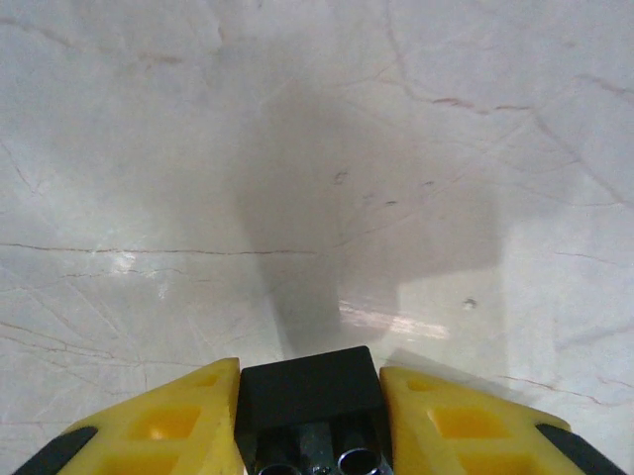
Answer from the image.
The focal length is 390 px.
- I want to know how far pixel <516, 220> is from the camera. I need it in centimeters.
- 11.6 centimetres
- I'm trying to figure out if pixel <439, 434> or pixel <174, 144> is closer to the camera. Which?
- pixel <439, 434>
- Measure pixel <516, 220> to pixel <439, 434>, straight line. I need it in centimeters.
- 7.8 centimetres
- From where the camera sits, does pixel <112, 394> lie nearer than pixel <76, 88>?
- nope
